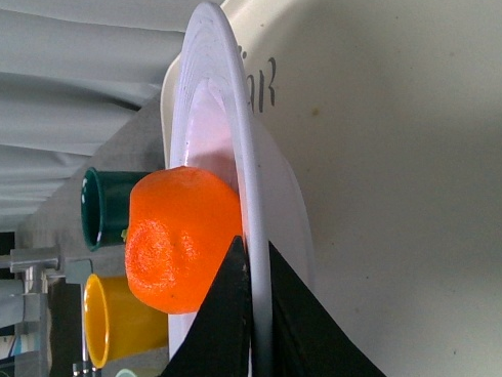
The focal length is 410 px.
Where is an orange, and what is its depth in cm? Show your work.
Pixel: (185, 212)
Edges: (176, 312), (190, 167)
Size in the image = √((190 − 176)² + (312 − 167)²) = 146 px
Real size ≈ 5.8 cm
Distance from the camera = focal length × real size / size in the image = 410 × 5.8 / 146 = 16.3 cm
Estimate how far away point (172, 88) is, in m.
0.367
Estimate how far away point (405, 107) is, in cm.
16.5
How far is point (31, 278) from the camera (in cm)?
79.4
